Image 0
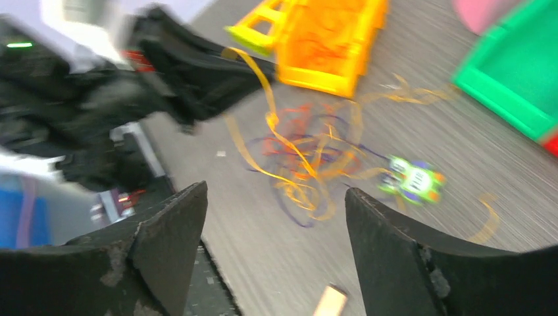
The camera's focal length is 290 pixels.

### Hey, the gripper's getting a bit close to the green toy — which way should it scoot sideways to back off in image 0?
left

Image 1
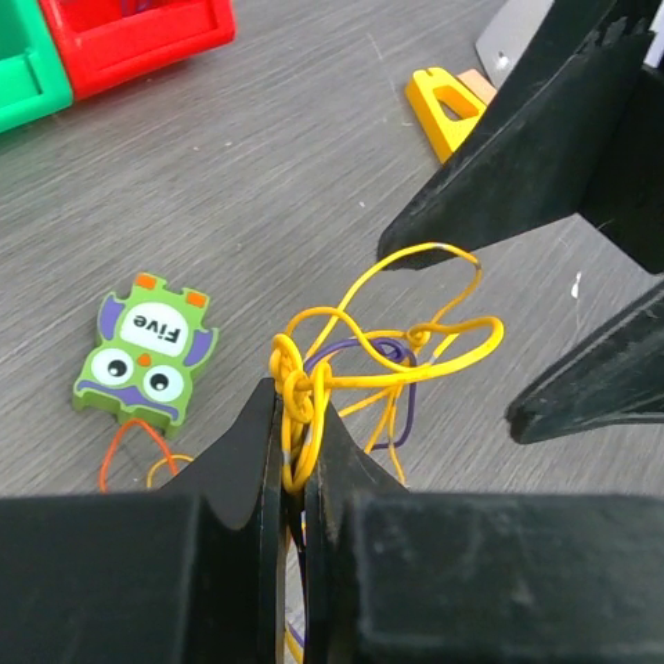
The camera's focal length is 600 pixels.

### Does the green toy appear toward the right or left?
left

